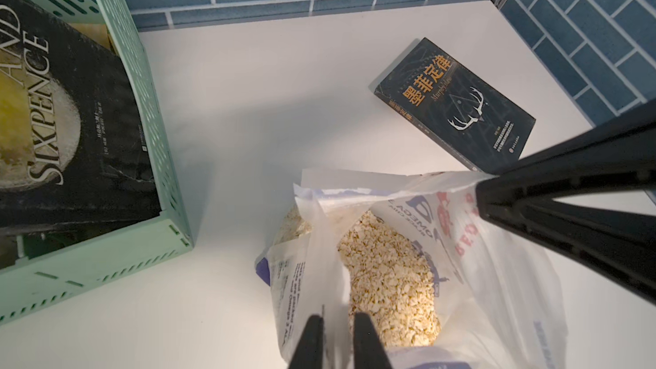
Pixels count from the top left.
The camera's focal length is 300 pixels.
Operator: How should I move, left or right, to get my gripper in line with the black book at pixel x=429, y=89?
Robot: Right.
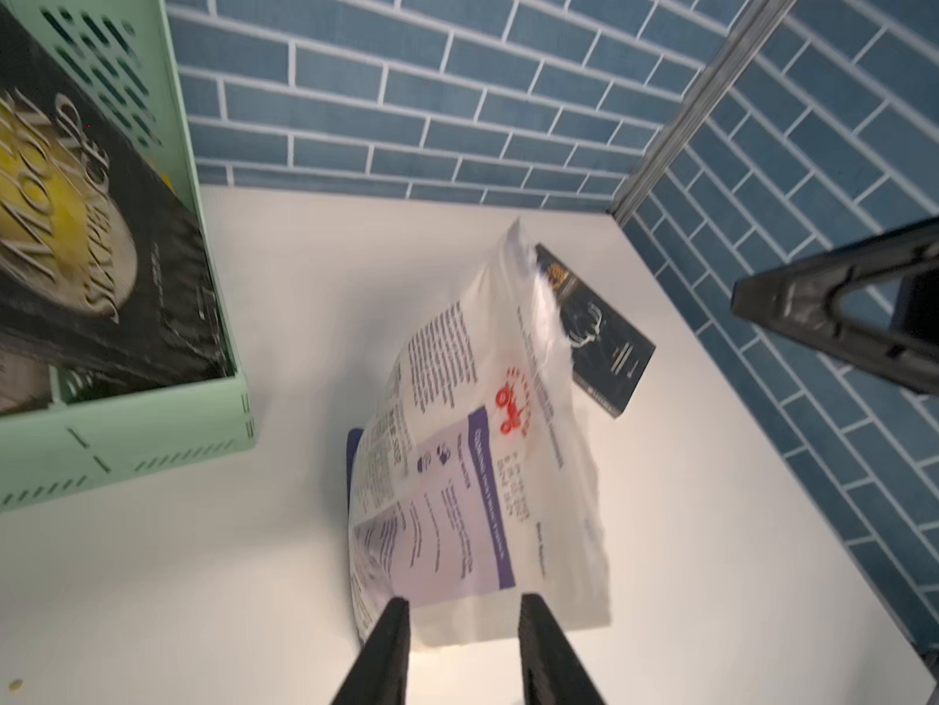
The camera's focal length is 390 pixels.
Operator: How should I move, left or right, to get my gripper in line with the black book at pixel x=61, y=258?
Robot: Left.
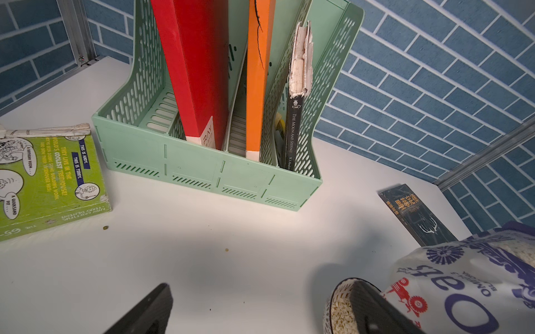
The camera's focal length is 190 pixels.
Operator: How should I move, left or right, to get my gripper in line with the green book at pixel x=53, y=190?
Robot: Left.
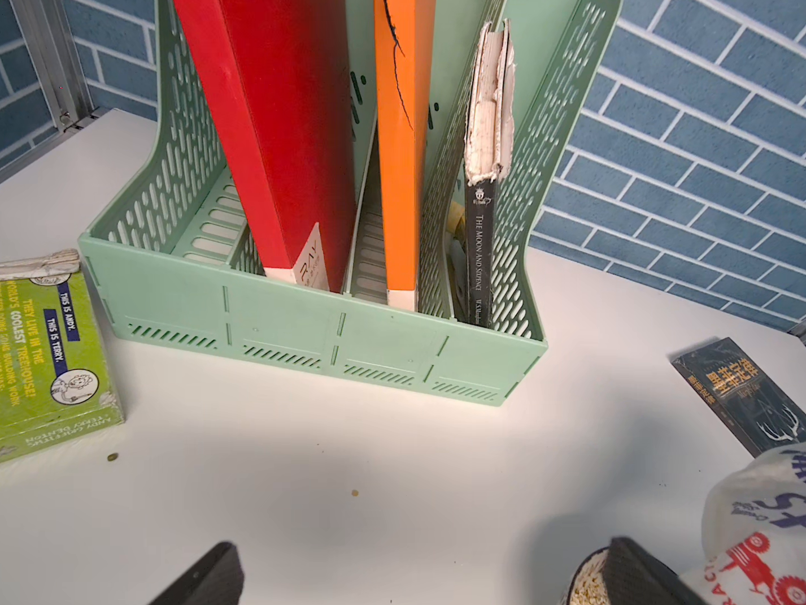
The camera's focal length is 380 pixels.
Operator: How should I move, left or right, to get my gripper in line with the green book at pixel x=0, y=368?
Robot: Left.
